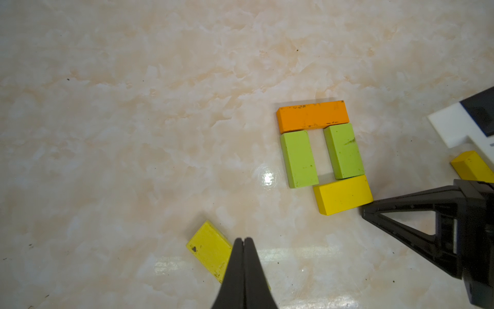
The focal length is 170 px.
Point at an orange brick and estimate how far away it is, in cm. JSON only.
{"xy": [313, 116], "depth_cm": 21.0}
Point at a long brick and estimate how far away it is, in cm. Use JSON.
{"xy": [209, 249], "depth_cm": 16.8}
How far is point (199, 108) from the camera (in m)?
0.21
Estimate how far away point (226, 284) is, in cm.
6.5
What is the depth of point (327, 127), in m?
0.21
